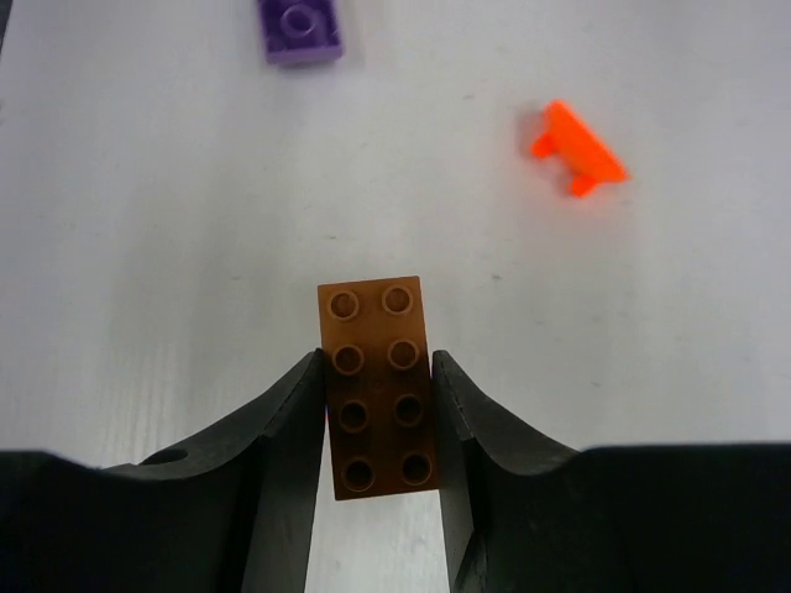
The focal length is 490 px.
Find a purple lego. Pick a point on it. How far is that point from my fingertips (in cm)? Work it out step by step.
Where the fingertips would meet: pixel (380, 363), depth ~ 14.9 cm
Purple lego: pixel (300, 27), depth ~ 19.9 cm
Ahead = object depth - fingertip depth = 19.9 - 14.9 = 5.0 cm
Right of the fingertips ~ -3.5 cm
Down from the fingertips ~ -13.1 cm
Straight-line distance = sqrt(ahead**2 + right**2 + down**2) = sqrt(5.0**2 + (-3.5)**2 + (-13.1)**2) = 14.5 cm
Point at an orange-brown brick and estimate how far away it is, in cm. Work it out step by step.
Position in the image: (380, 404)
Edge pixels: (369, 280), (387, 493)
Size in pixels = sqrt((387 - 369)**2 + (493 - 280)**2) = 214 px
Physical size ~ 6.1 cm
Depth = focal length * physical size / size in pixels = 490 * 6.1 / 214 = 14.0 cm
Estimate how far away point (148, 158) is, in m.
0.203
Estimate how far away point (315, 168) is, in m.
0.211
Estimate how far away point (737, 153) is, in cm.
23.7
